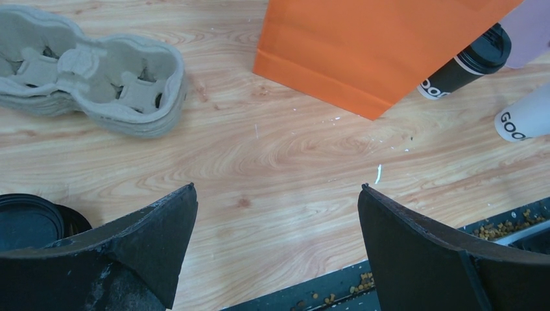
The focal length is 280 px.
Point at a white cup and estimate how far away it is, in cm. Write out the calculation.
Pixel: (522, 121)
Opposite edges: (520, 98), (530, 137)
Apparent size = √((530 - 520)² + (137 - 98)²) = 40 px
Actual size ≈ 6.8 cm
Depth = focal length × actual size / apparent size = 280 × 6.8 / 40 = 47.6 cm
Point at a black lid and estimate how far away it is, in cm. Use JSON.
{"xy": [490, 48], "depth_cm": 39.8}
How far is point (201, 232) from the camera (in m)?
0.34
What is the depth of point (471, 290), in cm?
6.3
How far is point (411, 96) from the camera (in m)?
0.49
